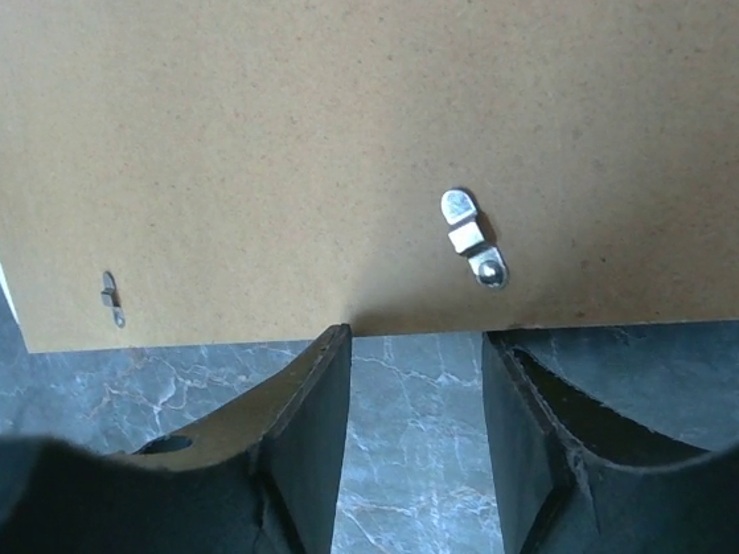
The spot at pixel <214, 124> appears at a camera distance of 17.6 cm.
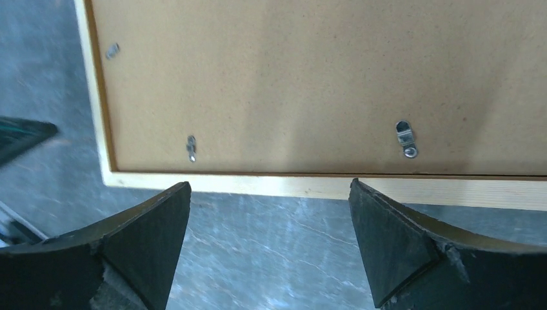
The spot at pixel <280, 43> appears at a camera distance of 19.3 cm.
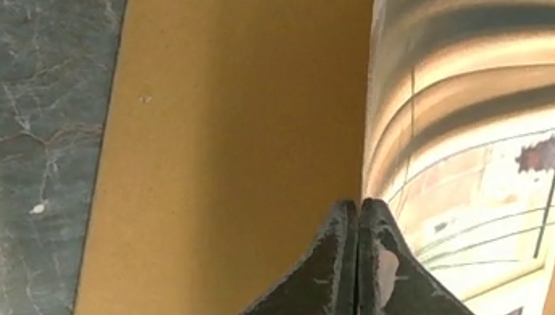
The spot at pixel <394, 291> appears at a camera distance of 9.1 cm.
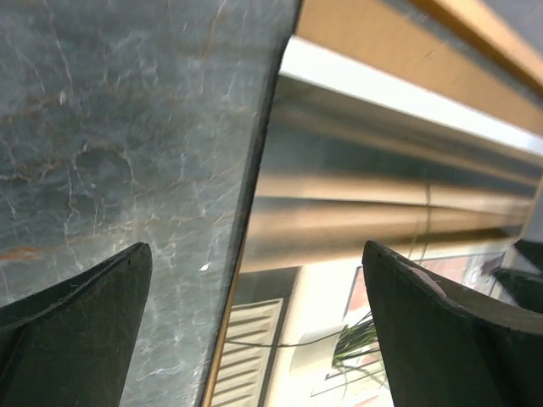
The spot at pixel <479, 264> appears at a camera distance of 40.7 cm.
